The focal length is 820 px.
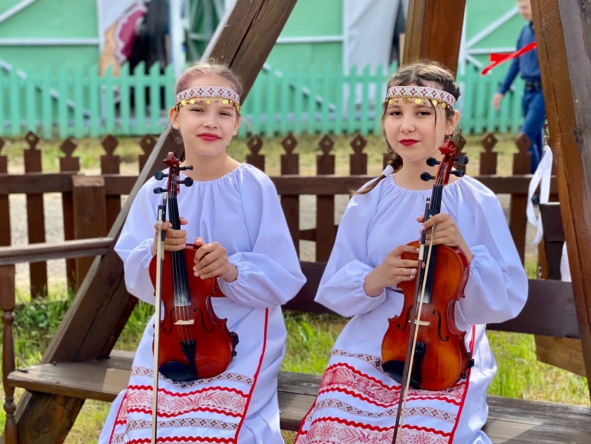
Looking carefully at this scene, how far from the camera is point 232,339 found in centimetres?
268

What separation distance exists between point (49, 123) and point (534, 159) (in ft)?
23.0

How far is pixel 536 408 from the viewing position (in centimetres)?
283

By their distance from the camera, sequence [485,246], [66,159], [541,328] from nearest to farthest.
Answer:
[485,246] < [541,328] < [66,159]

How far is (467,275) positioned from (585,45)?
3.05ft

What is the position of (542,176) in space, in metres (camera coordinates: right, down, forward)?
(1.13, -0.21, 3.78)

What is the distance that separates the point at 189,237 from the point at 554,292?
55.3 inches

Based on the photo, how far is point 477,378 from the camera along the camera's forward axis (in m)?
2.54

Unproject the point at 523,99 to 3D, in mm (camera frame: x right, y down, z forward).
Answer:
(2253, -1207, 8210)

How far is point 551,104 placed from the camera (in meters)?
2.81

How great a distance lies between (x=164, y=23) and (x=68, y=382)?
37.7 ft

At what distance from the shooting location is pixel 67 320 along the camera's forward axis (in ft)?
11.0

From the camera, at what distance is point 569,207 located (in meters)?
2.76

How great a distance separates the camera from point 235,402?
259 centimetres

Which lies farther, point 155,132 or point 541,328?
point 155,132

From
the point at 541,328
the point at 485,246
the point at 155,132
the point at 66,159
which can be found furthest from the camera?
the point at 155,132

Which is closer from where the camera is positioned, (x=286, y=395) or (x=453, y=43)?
(x=286, y=395)

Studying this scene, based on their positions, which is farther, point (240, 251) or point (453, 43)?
point (453, 43)

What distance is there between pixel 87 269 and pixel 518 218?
9.78 ft

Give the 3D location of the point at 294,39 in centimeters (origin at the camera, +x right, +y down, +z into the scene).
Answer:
(-2, -288, 1311)

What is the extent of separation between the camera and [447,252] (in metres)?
2.37

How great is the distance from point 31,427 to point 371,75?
10556 millimetres

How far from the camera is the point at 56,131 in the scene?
39.5ft
